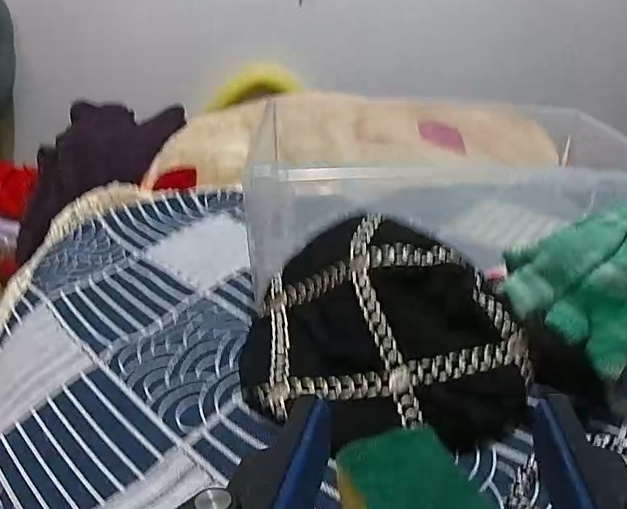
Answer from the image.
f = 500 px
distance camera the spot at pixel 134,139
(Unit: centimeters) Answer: Roughly 77.3 cm
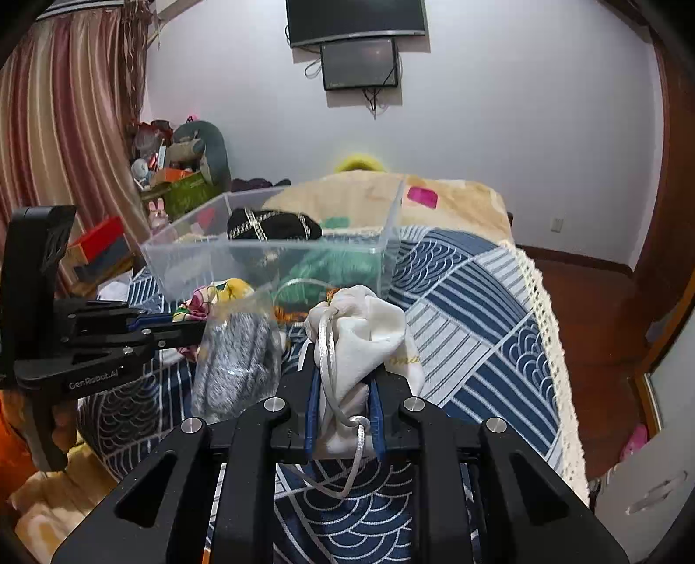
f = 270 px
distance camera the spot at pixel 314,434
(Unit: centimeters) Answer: Roughly 6.9 cm
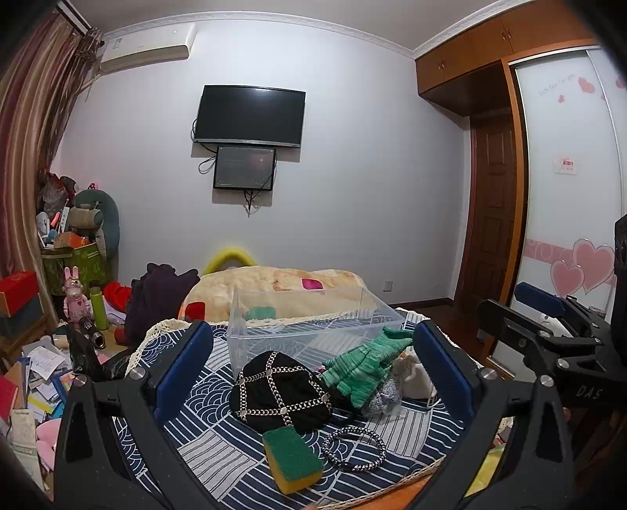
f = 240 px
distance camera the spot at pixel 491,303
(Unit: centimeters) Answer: Roughly 11.2 cm
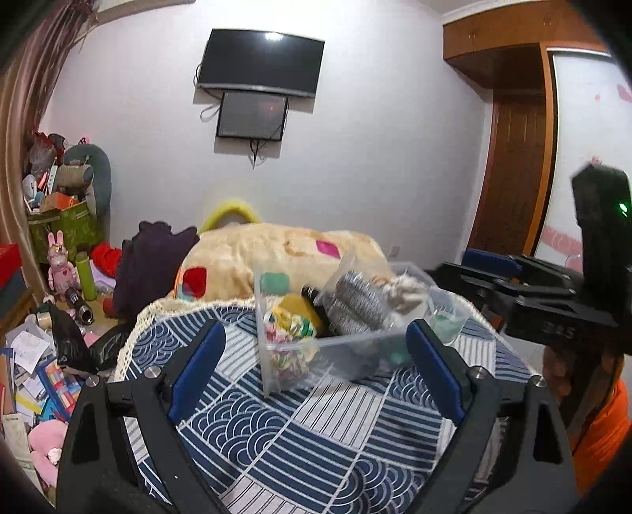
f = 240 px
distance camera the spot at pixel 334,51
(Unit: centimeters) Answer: Roughly 118.9 cm
